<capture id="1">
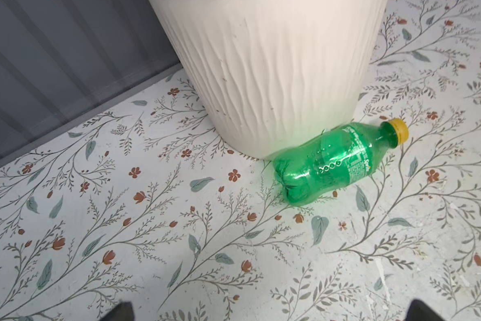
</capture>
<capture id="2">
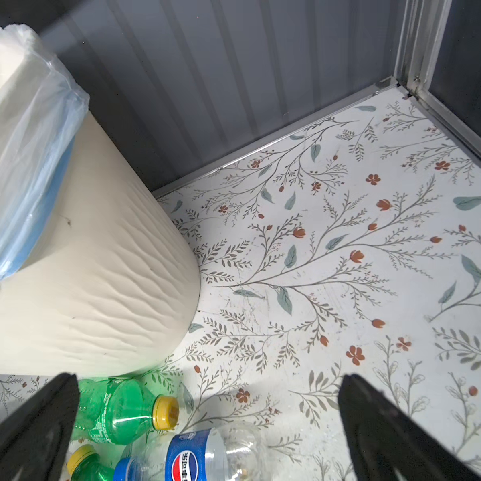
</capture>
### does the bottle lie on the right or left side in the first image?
right

